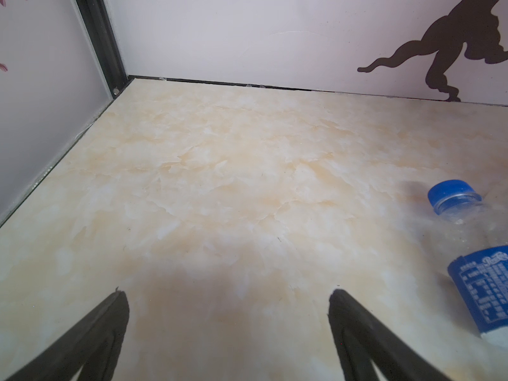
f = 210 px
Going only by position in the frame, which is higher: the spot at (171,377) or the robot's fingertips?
the robot's fingertips
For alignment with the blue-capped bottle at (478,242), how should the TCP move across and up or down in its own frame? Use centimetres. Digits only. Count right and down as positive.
+23.5, +4.8
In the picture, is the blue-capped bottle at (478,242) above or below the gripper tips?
above
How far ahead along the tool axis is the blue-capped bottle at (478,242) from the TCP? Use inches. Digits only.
3.5
